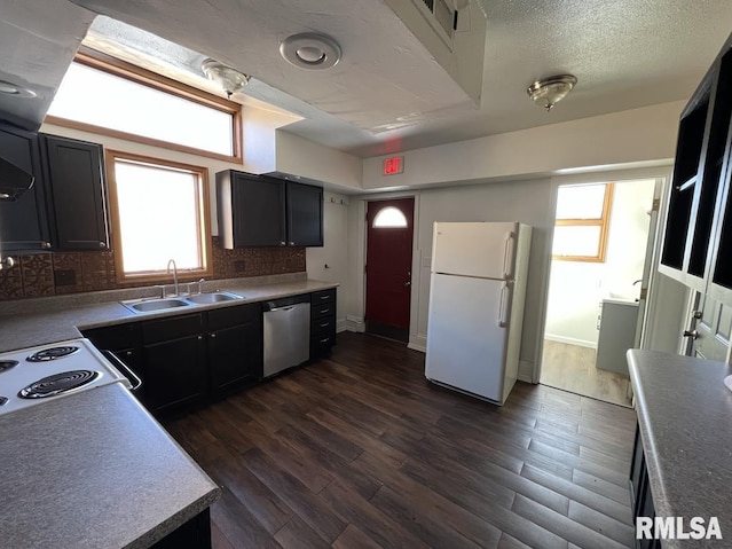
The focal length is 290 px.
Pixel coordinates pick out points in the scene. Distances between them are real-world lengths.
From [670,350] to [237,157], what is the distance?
4541mm

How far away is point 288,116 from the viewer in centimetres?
271

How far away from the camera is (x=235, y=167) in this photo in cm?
318

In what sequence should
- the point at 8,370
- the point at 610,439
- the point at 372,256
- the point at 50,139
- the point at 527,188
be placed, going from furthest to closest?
1. the point at 372,256
2. the point at 527,188
3. the point at 610,439
4. the point at 50,139
5. the point at 8,370

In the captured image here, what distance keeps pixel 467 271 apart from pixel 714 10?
1.91m

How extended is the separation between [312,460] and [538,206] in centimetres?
309

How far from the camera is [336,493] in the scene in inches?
67.4

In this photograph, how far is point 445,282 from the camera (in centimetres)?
286

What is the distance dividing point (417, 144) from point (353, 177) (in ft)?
3.03

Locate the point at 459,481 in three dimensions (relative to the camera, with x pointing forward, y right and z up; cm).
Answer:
(181, 59, -130)

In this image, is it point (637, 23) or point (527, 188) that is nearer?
point (637, 23)

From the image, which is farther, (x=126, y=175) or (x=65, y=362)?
(x=126, y=175)

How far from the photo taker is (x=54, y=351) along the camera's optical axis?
4.72 ft

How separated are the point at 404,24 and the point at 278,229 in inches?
102

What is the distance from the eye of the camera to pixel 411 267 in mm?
3965

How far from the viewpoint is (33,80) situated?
1209 millimetres

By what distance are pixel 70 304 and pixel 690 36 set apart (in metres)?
4.25

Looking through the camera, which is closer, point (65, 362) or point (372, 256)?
point (65, 362)

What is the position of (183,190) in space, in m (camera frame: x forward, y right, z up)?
(2.88, -1.83, 0.84)

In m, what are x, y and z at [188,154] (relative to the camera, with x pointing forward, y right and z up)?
(2.81, -1.74, 1.18)

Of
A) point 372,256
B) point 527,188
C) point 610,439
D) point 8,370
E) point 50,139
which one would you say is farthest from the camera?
point 372,256

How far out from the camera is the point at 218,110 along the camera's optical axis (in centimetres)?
307

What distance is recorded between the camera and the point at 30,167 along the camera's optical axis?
5.68 ft
